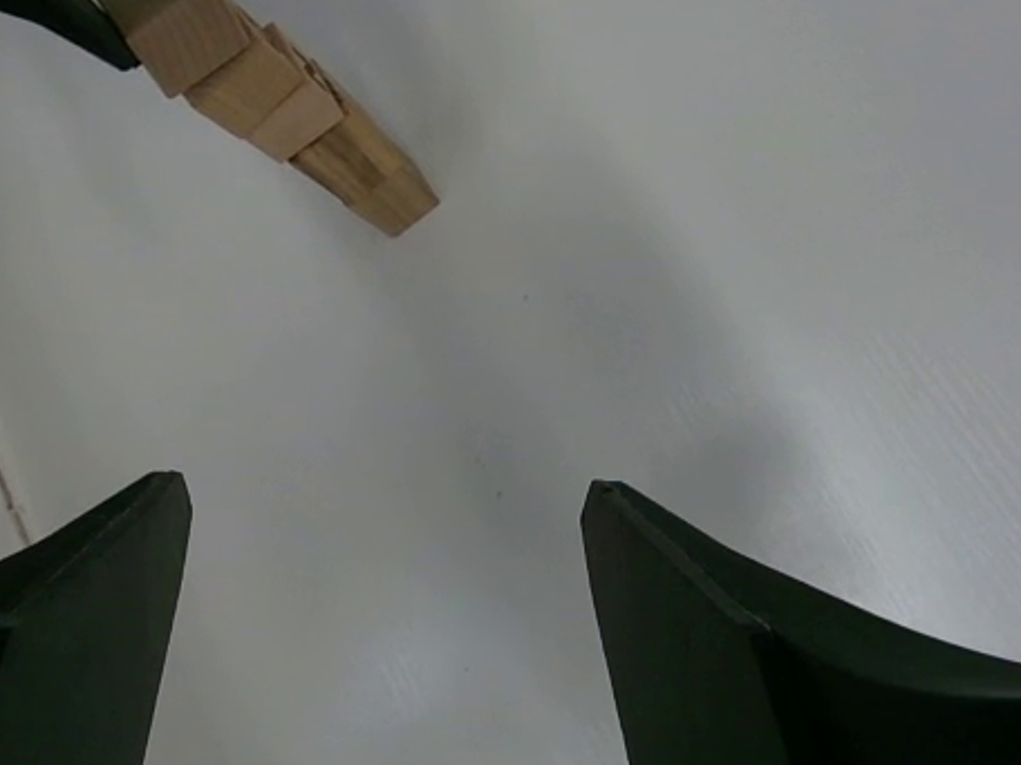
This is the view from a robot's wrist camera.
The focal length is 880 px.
What gripper opening do I need for the wood block at (x=260, y=77)?
A) 1cm
B) 3cm
=> B)
